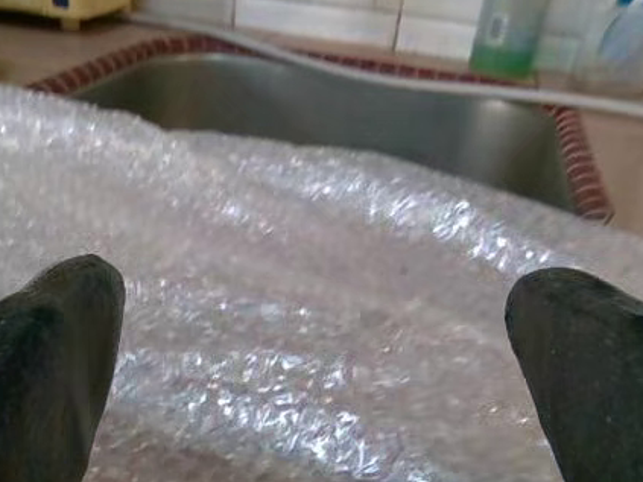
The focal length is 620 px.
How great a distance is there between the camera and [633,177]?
0.440 metres

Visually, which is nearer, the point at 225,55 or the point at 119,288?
the point at 119,288

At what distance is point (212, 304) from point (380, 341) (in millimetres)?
57

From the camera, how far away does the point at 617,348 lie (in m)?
0.077

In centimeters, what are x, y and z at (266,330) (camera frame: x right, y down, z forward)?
(-1.8, 2.9, 19.7)

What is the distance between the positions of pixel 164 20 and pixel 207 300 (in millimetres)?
549

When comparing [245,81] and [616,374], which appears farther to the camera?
[245,81]

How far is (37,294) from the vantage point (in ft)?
0.248

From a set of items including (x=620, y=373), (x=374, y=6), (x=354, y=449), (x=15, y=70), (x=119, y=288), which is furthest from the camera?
(x=374, y=6)

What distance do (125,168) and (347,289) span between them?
0.421ft

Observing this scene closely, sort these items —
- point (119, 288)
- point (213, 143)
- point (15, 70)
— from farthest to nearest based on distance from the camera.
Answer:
1. point (15, 70)
2. point (213, 143)
3. point (119, 288)

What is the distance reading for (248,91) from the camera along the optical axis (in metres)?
0.649

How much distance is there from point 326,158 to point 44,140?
14.2 cm

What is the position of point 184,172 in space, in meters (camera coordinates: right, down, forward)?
(-0.064, -0.032, 0.277)

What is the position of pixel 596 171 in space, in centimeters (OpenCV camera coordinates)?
(19.0, -4.9, 44.7)

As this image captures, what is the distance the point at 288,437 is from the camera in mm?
176

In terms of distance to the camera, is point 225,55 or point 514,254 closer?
point 514,254

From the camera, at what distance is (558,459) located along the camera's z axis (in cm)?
9.2

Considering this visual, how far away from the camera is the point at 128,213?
25.1 centimetres

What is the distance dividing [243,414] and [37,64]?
0.454 metres

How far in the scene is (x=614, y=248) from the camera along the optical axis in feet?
0.908

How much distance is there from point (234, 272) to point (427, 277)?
7.3 centimetres

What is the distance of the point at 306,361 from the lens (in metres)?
0.189
